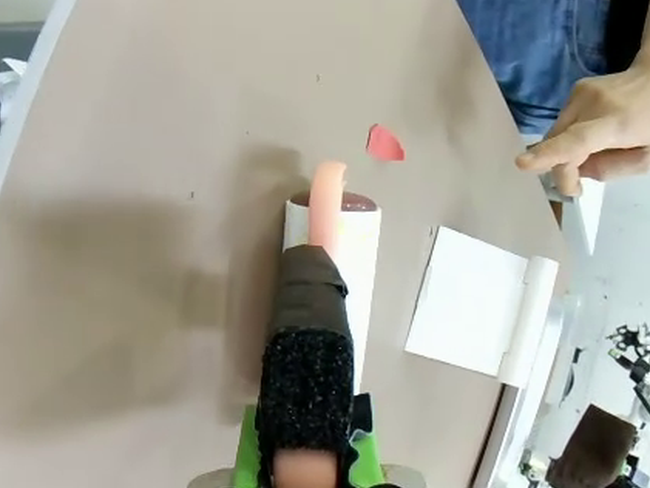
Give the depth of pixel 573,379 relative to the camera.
3027 millimetres
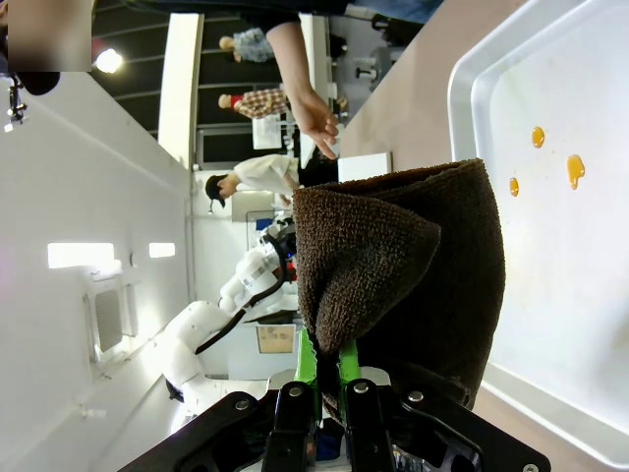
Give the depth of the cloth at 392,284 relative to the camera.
111 millimetres
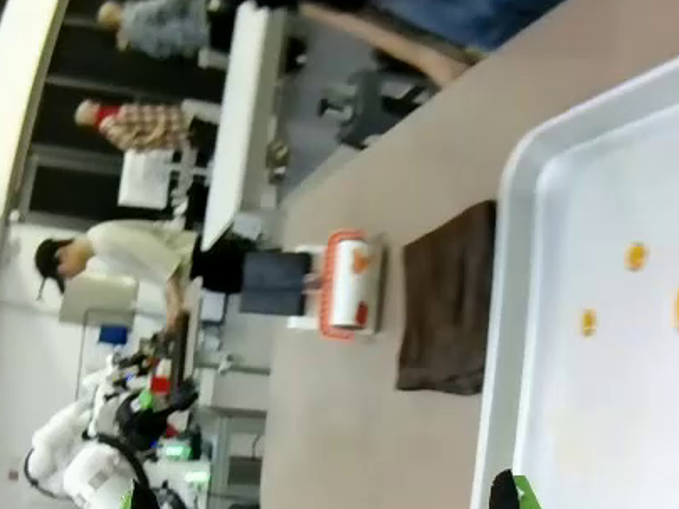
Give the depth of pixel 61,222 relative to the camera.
5932 millimetres
